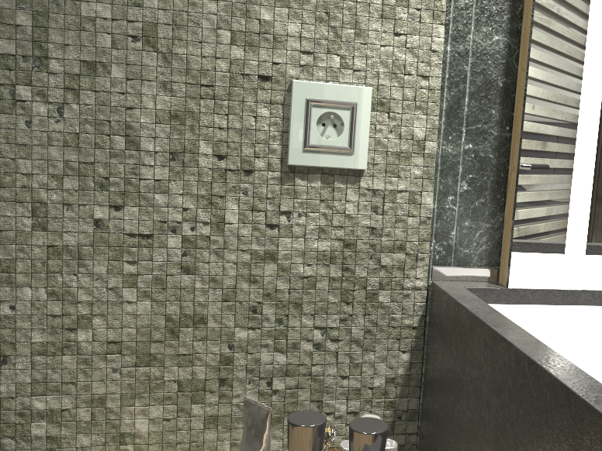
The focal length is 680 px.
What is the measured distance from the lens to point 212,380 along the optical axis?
3.58 feet

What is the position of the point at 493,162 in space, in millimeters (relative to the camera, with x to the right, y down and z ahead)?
(317, -105, 1087)

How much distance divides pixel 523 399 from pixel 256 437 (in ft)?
1.35

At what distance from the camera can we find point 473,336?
0.90 meters

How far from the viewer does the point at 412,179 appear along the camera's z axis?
1077mm

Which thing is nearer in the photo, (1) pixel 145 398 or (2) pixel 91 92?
(2) pixel 91 92

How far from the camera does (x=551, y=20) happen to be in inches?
40.0

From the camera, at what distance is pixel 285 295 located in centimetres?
108

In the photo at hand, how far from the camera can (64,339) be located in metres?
1.06

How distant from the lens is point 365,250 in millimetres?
1083

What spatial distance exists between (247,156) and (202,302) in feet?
0.77

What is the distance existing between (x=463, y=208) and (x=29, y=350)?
69 cm

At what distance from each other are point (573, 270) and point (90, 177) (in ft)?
2.51

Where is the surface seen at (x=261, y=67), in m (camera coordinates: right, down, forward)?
(-0.06, -0.24, 1.03)

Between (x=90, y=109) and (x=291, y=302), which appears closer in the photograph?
(x=90, y=109)

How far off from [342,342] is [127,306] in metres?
0.33

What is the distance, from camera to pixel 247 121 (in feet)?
3.42

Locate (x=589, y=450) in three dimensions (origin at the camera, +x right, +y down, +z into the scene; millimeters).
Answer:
(259, 205, 586)

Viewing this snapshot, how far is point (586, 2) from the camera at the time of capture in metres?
1.02

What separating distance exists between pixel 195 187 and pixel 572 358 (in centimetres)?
62
